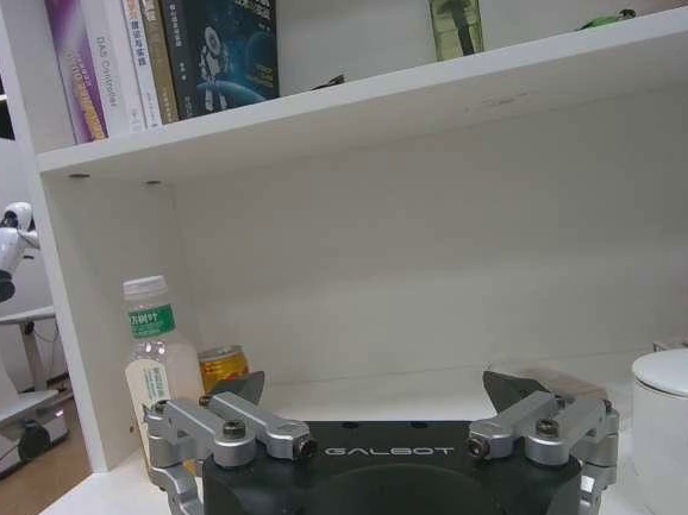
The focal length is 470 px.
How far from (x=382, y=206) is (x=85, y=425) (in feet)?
1.448

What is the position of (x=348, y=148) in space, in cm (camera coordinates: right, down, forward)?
(0.6, -14.7, 63.7)

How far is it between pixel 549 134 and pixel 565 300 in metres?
0.215

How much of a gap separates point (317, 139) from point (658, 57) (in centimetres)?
34.1

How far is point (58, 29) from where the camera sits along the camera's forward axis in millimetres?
524

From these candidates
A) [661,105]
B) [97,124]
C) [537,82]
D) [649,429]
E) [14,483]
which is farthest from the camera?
[14,483]

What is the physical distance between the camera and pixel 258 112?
1.404 ft

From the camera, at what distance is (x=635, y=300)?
59.3 centimetres

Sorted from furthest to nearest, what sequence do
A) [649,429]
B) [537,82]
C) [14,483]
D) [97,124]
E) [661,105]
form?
[14,483]
[661,105]
[97,124]
[537,82]
[649,429]

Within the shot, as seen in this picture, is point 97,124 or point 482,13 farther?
point 482,13

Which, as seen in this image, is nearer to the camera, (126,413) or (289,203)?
(126,413)

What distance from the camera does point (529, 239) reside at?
613 millimetres

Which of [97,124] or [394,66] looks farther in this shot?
[394,66]

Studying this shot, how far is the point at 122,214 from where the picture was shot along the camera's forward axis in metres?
0.593

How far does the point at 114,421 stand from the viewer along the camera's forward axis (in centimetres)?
52.1

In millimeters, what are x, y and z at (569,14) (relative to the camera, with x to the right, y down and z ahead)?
(279, -300, 580)

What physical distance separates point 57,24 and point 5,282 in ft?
8.368

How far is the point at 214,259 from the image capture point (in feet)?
2.317

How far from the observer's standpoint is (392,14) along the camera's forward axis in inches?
24.52

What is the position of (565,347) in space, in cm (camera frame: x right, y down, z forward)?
(29.7, 12.1, 61.5)

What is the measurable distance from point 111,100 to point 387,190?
34.8 centimetres

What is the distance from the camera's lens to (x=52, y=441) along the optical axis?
2568 millimetres

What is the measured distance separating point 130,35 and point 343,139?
0.829 feet
